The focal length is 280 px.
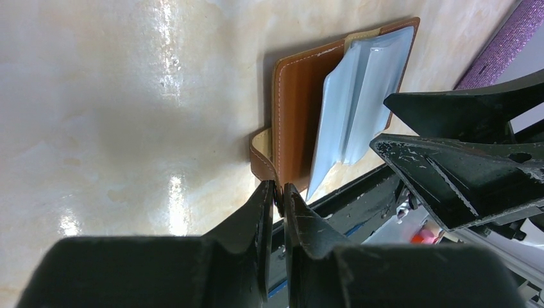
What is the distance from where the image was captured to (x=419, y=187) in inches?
7.53

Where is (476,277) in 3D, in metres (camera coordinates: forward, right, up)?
(0.030, 0.022, -0.014)

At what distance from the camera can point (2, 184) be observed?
0.090 metres

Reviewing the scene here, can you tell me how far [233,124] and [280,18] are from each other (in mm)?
57

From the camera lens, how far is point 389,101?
0.765 ft

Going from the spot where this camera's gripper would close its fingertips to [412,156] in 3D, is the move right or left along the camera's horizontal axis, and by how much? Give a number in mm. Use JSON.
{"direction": "right", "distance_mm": 90}

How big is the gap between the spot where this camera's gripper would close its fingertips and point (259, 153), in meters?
0.025

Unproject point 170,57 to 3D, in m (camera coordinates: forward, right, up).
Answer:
(0.108, -0.041, 0.038)

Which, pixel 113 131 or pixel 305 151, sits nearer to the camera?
pixel 113 131

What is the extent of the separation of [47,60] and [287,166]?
133 millimetres

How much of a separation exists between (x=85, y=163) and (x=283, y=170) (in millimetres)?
111

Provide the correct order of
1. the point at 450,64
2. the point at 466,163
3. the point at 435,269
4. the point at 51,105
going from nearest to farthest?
1. the point at 435,269
2. the point at 51,105
3. the point at 466,163
4. the point at 450,64

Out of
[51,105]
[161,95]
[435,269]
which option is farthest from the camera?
[161,95]

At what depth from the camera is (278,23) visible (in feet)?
0.445

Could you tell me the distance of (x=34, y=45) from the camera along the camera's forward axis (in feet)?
0.261

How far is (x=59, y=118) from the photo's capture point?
0.302ft

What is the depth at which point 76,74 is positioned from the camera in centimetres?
9.0

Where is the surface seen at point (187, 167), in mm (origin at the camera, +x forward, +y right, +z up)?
(138, -45, -7)

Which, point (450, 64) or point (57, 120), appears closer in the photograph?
point (57, 120)

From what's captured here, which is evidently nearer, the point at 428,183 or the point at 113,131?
the point at 113,131

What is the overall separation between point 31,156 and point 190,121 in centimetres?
5.8

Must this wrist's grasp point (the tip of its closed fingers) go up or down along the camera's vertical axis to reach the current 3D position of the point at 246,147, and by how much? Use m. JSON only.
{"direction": "up", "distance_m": 0.023}

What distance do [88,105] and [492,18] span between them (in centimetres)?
48.0

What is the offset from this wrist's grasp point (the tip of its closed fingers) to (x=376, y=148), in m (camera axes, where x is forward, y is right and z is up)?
(0.042, 0.069, 0.023)

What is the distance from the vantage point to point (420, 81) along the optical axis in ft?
0.990

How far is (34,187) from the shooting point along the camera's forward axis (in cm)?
9.6

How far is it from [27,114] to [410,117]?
24.2 centimetres
